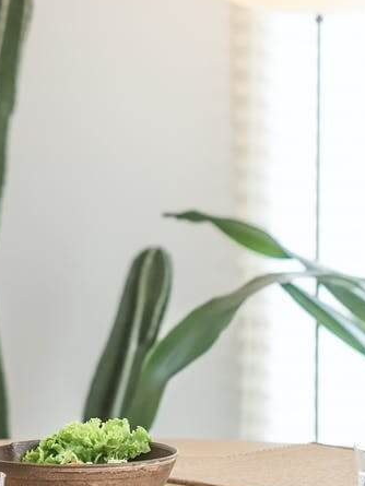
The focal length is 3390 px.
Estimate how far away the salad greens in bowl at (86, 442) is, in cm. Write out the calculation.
Edge pixels: (24, 451), (150, 448)
Real size ≈ 12.9 cm
Size in pixels = √((150 − 24)² + (451 − 448)²) = 126 px
Distance from the camera = focal length × real size / size in pixels = 3390 × 12.9 / 126 = 347.1 cm
